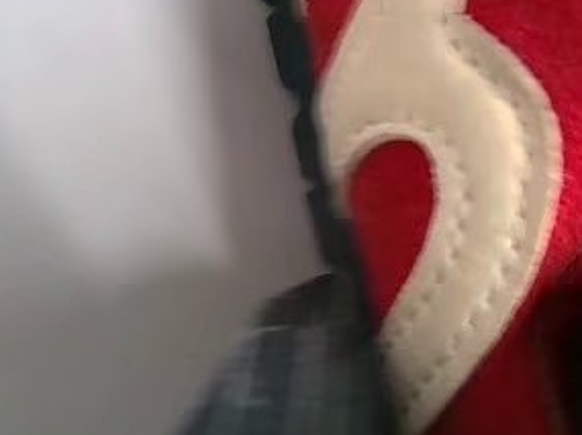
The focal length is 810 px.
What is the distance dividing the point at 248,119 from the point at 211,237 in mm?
19

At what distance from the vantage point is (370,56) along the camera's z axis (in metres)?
0.089

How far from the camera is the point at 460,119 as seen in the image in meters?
0.079

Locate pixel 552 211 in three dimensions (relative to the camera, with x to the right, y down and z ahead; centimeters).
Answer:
(2.4, -0.1, 7.3)

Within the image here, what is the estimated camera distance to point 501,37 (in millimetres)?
78

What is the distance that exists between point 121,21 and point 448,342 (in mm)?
61

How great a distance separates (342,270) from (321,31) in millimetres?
29

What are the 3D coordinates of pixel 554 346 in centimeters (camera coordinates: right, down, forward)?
(2.6, 1.3, 7.9)

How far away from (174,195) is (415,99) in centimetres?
3.6

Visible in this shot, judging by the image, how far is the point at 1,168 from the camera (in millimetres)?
95

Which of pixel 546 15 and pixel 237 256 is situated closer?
pixel 546 15

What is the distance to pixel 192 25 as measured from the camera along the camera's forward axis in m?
0.114

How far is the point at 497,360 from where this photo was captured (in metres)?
0.078

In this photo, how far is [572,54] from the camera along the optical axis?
7.5 cm

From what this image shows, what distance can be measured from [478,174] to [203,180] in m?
0.043

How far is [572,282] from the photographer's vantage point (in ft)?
0.259

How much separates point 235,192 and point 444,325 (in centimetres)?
4.1

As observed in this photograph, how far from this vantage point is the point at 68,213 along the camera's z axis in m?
0.098

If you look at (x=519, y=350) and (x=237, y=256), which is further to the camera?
(x=237, y=256)

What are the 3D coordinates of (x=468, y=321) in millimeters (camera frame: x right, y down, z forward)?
(17, 10, 77)
